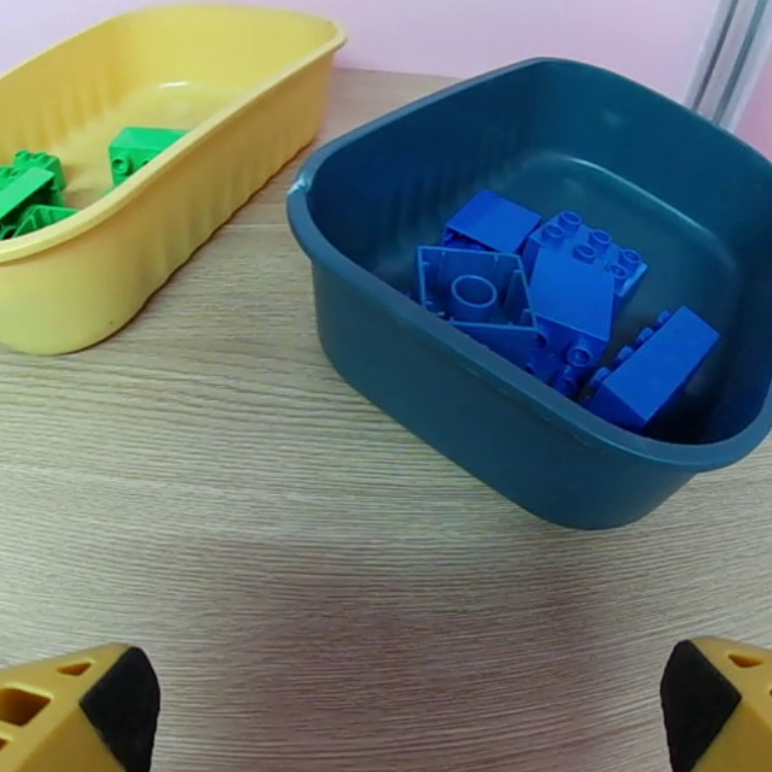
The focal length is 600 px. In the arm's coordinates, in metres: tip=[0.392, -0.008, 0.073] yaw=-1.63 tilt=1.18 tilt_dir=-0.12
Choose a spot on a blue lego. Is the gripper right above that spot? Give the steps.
Blue lego: pixel (649, 371)
Going straight down, the gripper lands at: (376, 733)
Gap right in the image ≈ 0.086 m
Gap up in the image ≈ 0.106 m
Image right, in the arm's axes = (cos(yaw), sin(yaw)) = (cos(-1.63), sin(-1.63)) = (-0.059, -0.998)
Image up, in the arm's axes = (-sin(yaw), cos(yaw)) = (0.998, -0.059)
Move = gap right × image right + gap up × image up = 0.086 × (-0.059, -0.998) + 0.106 × (0.998, -0.059) = (0.101, -0.092) m
Goal = tip + move = (0.392, -0.008) + (0.101, -0.092) = (0.493, -0.100) m
Length of the move = √(0.101² + (-0.092)²) = 0.137 m
Lined up (within 0.02 m)? 0.137 ≥ 0.02, so no
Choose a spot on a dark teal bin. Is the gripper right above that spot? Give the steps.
Dark teal bin: pixel (554, 135)
Going straight down, the gripper lands at: (376, 733)
Gap right in the image ≈ 0.092 m
Gap up in the image ≈ 0.294 m
Image right, in the arm's axes = (cos(yaw), sin(yaw)) = (cos(-1.63), sin(-1.63)) = (-0.059, -0.998)
Image up, in the arm's axes = (-sin(yaw), cos(yaw)) = (0.998, -0.059)
Move = gap right × image right + gap up × image up = 0.092 × (-0.059, -0.998) + 0.294 × (0.998, -0.059) = (0.288, -0.109) m
Goal = tip + move = (0.392, -0.008) + (0.288, -0.109) = (0.680, -0.117) m
Length of the move = √(0.288² + (-0.109)²) = 0.308 m
Lined up (within 0.02 m)? 0.308 ≥ 0.02, so no
